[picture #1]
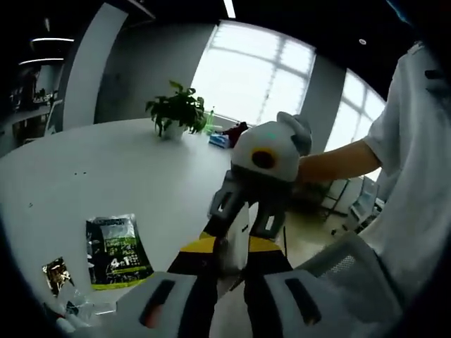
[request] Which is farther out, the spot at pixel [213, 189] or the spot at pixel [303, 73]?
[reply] spot at pixel [303, 73]
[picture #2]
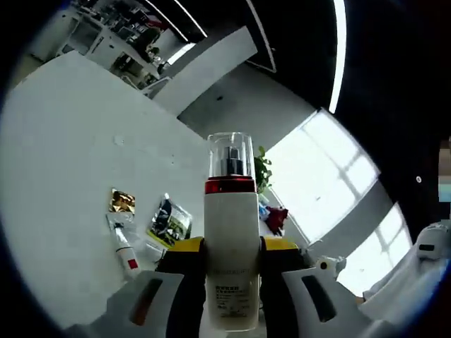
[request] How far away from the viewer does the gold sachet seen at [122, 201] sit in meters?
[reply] 0.27
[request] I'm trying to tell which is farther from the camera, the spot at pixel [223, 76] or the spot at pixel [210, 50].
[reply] spot at pixel [223, 76]
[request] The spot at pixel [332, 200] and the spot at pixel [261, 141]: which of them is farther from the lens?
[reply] spot at pixel [261, 141]
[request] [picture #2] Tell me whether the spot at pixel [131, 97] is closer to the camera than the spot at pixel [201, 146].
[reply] yes
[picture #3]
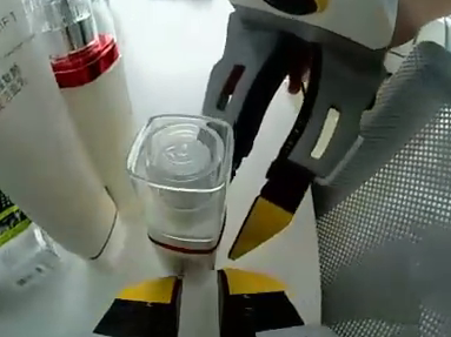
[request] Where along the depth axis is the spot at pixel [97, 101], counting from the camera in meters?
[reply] 0.10
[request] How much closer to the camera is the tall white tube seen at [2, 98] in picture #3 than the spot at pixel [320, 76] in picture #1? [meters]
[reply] 1.69
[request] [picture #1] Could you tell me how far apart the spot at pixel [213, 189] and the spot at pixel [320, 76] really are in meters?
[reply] 2.55
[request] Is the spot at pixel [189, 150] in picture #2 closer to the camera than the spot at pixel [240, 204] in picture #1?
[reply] no
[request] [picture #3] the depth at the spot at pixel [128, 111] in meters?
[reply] 0.14
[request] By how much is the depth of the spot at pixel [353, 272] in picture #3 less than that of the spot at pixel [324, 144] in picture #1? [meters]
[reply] 1.93
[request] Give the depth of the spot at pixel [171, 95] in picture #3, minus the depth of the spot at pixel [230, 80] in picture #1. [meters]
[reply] -1.76
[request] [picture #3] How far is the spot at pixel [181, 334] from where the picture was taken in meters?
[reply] 0.13
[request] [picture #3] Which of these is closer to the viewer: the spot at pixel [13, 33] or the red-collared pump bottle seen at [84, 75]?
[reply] spot at pixel [13, 33]
